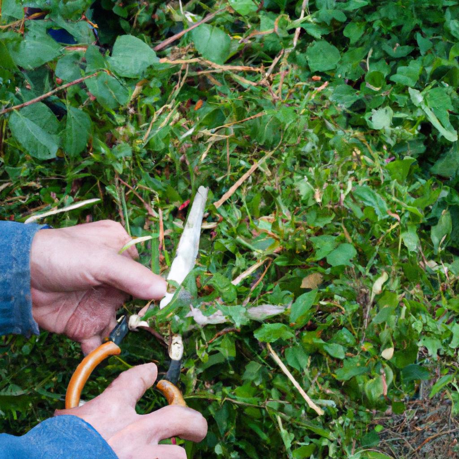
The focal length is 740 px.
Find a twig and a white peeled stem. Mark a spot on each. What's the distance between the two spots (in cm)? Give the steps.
Twig: pixel (186, 31), depth ≈ 73.8 cm
White peeled stem: pixel (188, 244), depth ≈ 67.4 cm
Offset in the image plane ≈ 21.2 cm
Depth offset = 73.8 - 67.4 = 6.4 cm
Distance = √(offset in the image plane² + depth offset²) = √(21.2² + 6.4²) = 22.1 cm
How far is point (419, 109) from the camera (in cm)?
73.4
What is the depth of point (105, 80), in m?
0.681
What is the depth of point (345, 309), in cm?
65.4
